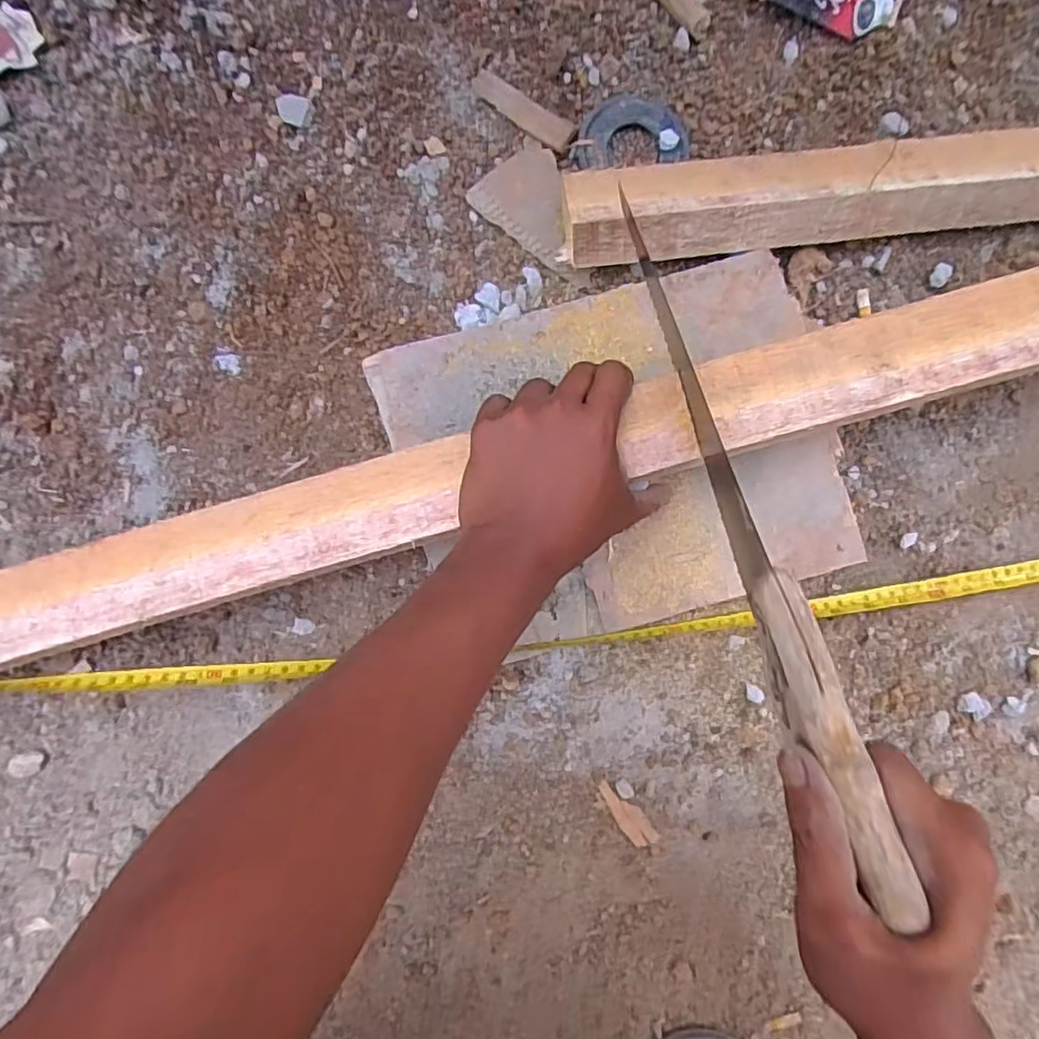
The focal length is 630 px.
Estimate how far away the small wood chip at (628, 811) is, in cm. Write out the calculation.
Opposite edges: (603, 780), (649, 847)
Physical size ≈ 6.0 cm
Apparent size = √((649 - 603)² + (847 - 780)²) = 81 px
Distance = focal length · physical size / apparent size = 630 · 6.0 / 81 = 46.7 cm
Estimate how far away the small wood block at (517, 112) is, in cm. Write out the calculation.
Opposite edges: (472, 80), (571, 142)
Physical size ≈ 9.0 cm
Apparent size = √((571 - 472)² + (142 - 80)²) = 117 px
Distance = focal length · physical size / apparent size = 630 · 9.0 / 117 = 48.5 cm
